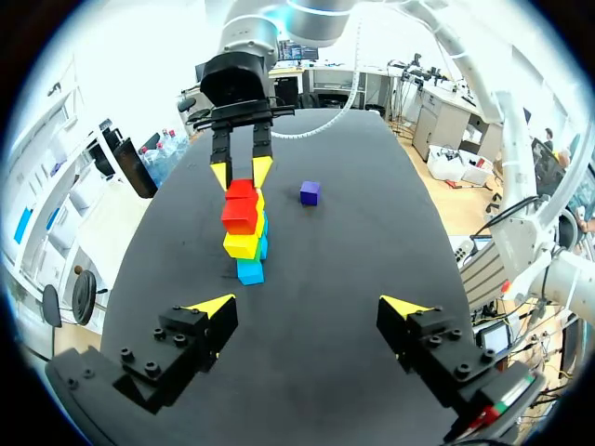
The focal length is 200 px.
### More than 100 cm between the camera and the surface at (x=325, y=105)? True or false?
true

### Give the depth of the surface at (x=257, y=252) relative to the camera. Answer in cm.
approximately 25.0 cm

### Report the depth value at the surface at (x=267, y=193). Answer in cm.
approximately 38.3 cm

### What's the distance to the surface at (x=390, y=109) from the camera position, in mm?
approximately 2142 mm

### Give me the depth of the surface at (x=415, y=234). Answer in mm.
approximately 308 mm

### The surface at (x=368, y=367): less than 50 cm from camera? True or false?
true

